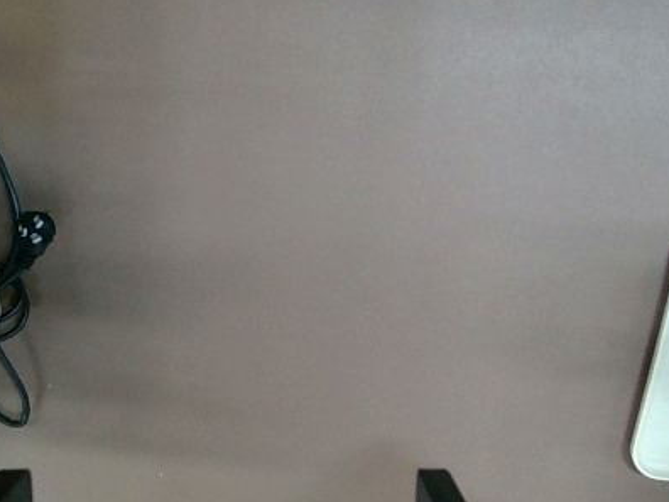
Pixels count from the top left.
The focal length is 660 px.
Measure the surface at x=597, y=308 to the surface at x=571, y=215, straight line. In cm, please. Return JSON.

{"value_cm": 9.4}

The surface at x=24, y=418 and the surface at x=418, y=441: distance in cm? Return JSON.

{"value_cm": 39.2}

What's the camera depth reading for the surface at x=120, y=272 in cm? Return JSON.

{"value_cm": 60.6}

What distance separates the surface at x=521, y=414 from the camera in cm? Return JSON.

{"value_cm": 65.0}

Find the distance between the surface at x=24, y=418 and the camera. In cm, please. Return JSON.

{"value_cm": 63.6}

